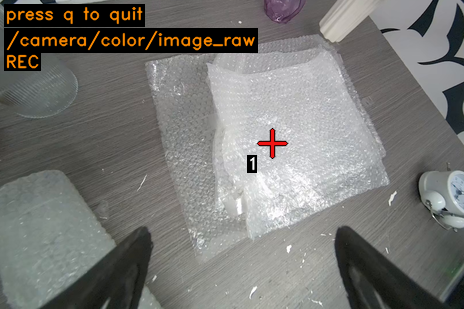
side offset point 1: 2.2 inches right
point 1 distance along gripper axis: 8.8 inches
